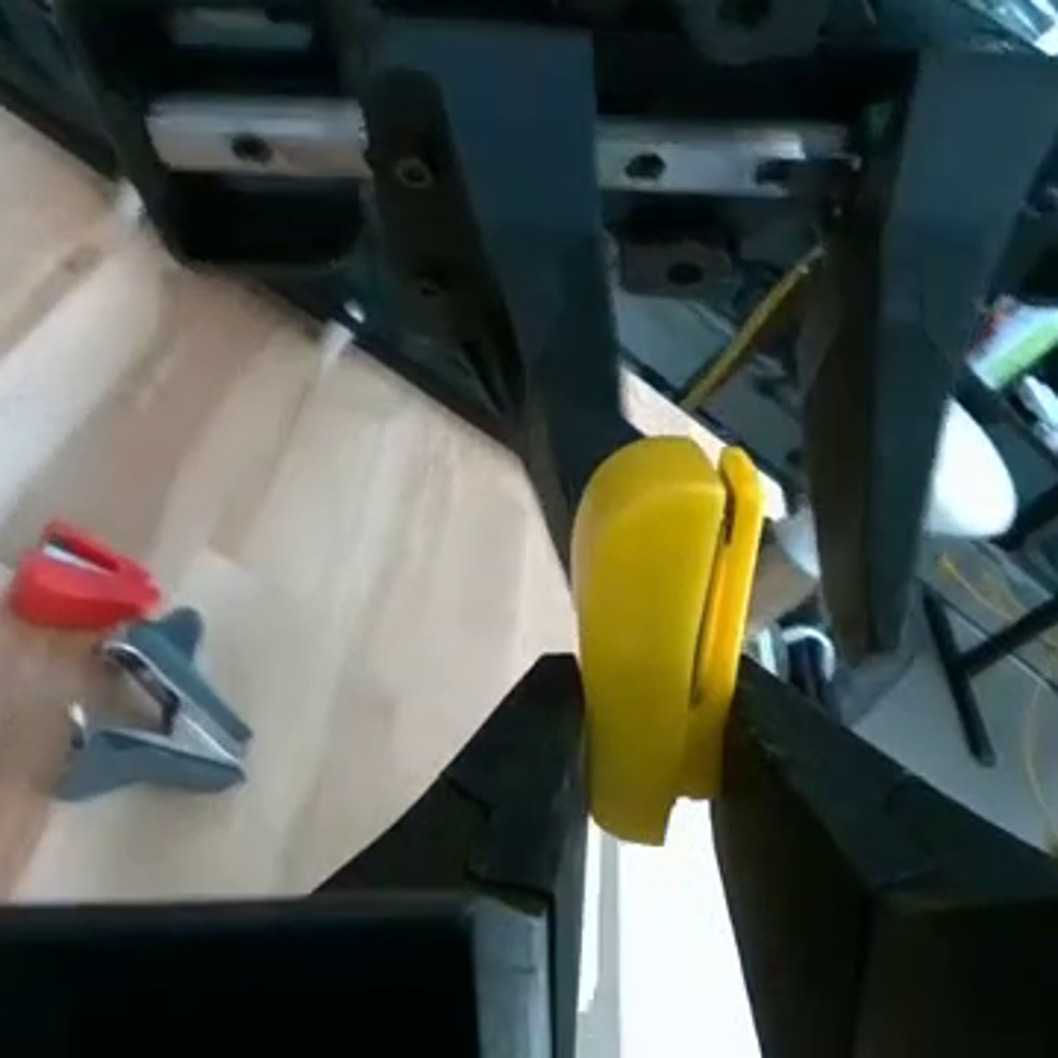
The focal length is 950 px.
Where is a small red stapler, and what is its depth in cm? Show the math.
Pixel: (77, 577)
Edges: (66, 629), (107, 547)
Apparent span = √((107 - 66)² + (629 - 547)²) = 92 px
True span ≈ 2.7 cm
Distance = focal length × true span / apparent span = 950 × 2.7 / 92 = 27.9 cm
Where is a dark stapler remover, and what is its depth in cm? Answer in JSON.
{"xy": [168, 712], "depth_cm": 27.2}
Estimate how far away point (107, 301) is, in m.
0.38
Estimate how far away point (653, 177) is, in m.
0.14
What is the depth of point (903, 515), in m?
0.11
